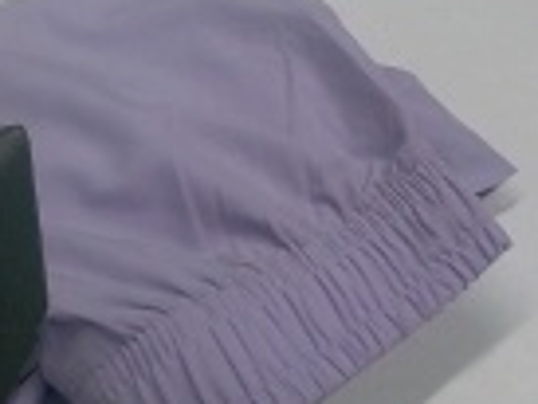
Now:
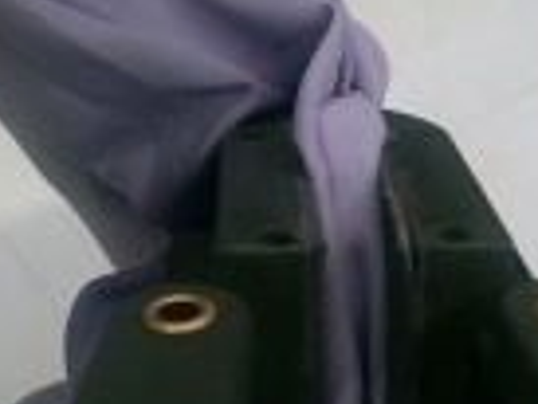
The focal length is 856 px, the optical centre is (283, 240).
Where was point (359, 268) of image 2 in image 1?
moved
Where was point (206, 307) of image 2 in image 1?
on the gripper
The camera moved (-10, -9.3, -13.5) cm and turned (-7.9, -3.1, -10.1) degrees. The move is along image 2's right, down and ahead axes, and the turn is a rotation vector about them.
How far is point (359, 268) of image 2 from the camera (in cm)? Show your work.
In image 1: it moved, so can't triangulate
Depth ≈ 9.7 cm
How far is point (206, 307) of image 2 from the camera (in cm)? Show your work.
In image 1: it moves with the camera, so can't triangulate
Depth ≈ 8.1 cm
